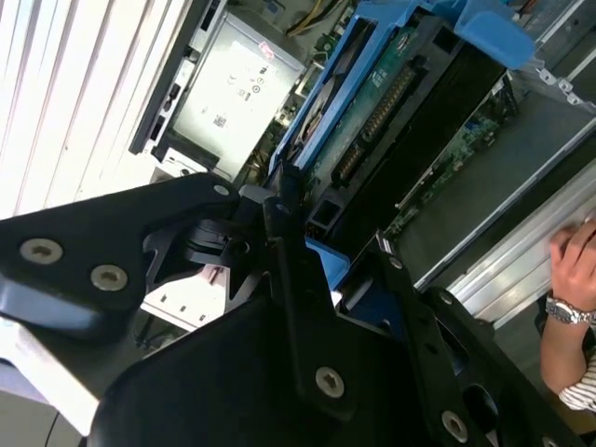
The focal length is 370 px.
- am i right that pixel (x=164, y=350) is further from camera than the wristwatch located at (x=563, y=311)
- no
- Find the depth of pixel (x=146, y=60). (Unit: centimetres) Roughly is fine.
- 47 cm
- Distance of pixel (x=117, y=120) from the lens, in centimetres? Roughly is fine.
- 52 cm
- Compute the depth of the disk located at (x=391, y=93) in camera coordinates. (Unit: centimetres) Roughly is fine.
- 12 cm
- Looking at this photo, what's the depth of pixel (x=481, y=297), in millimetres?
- 639 mm
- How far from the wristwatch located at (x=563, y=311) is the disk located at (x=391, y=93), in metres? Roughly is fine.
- 0.66 m
